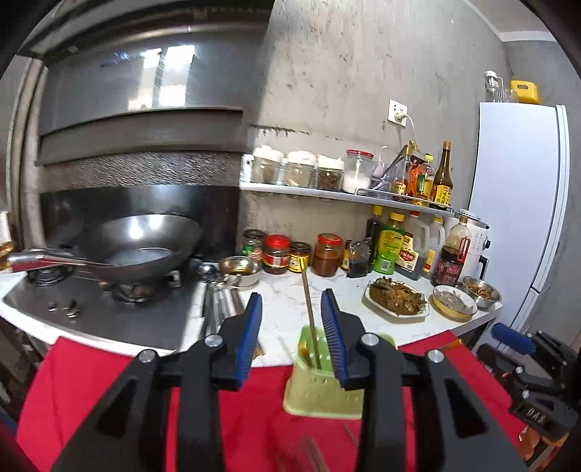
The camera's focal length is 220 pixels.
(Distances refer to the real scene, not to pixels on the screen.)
Q: Judging from the image, how far is the point at (x=366, y=168) from the point at (x=439, y=190)?
A: 33.1cm
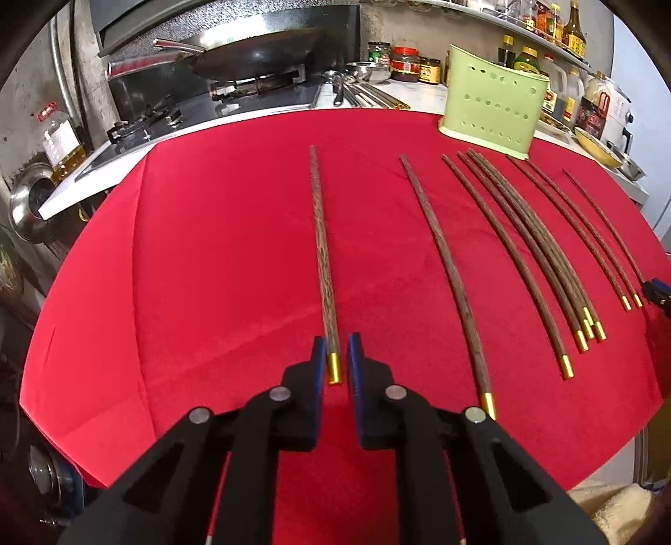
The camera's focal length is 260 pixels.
Q: Judging from the image, how far is the point at (x=531, y=299) from the point at (x=404, y=326)?
A: 9.8cm
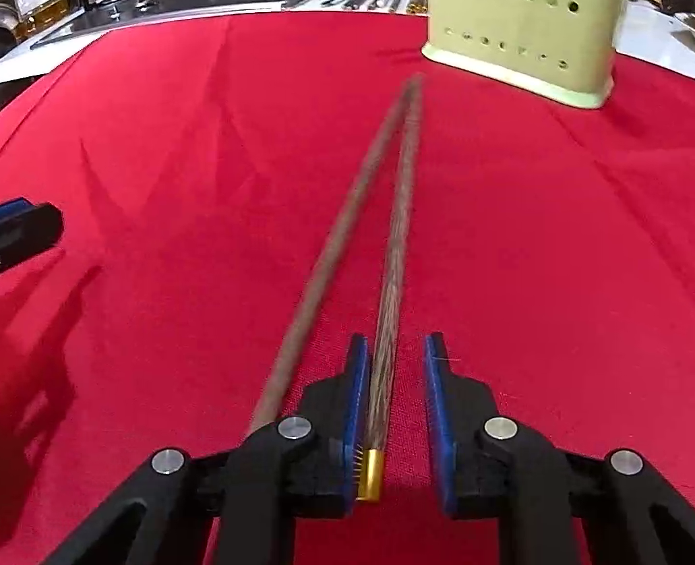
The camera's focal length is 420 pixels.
Q: Judging from the image, how far is the point at (x=293, y=207) from the point at (x=543, y=172)?
A: 12.2cm
